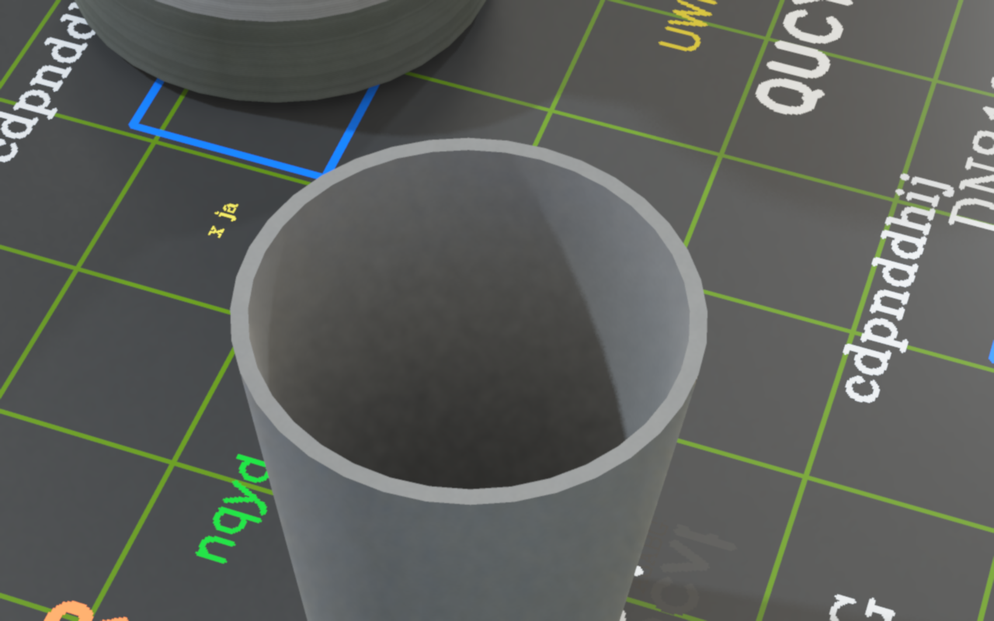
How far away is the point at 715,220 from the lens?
0.579 m

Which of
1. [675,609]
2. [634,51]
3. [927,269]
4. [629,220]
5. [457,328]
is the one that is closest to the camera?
[629,220]

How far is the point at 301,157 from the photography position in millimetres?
589

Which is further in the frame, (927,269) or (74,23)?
(74,23)

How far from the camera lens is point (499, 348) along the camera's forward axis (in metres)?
0.469

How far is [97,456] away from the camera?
53.0 cm

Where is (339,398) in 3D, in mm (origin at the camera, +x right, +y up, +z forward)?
(-30, -17, 463)

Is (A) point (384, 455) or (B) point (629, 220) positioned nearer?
(B) point (629, 220)

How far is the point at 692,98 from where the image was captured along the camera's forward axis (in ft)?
1.984

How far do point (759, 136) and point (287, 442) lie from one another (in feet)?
0.769

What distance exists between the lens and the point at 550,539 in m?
0.400

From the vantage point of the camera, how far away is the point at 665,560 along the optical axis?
0.516 m

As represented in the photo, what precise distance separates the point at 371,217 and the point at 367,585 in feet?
0.224

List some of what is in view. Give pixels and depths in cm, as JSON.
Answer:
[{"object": "cup", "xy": [467, 381], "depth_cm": 47.6}]

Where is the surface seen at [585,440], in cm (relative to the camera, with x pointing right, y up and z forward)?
(1.7, -2.5, 47.2)

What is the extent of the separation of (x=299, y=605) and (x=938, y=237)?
0.181 metres

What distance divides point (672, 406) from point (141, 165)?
225 mm

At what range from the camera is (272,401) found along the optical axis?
0.398 metres
